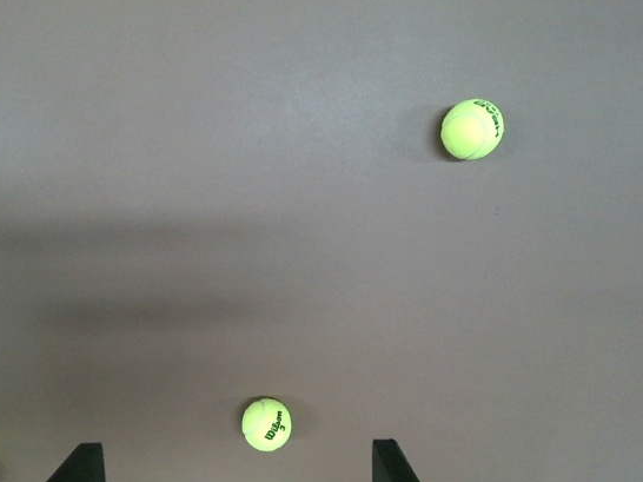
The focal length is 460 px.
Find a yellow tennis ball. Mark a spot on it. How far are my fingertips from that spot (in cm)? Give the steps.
Where the fingertips would meet: pixel (238, 447), depth ≈ 16.4 cm
Yellow tennis ball: pixel (474, 123), depth ≈ 50.2 cm
Ahead = object depth − fingertip depth = 50.2 − 16.4 = 33.8 cm
Right of the fingertips ≈ 23.8 cm
Down from the fingertips ≈ -23.5 cm
Total distance = √(ahead² + right² + down²) = √(33.8² + 23.8² + (-23.5)²) = 47.6 cm
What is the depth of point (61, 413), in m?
0.660
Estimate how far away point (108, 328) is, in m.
0.625
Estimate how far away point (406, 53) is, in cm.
53.4
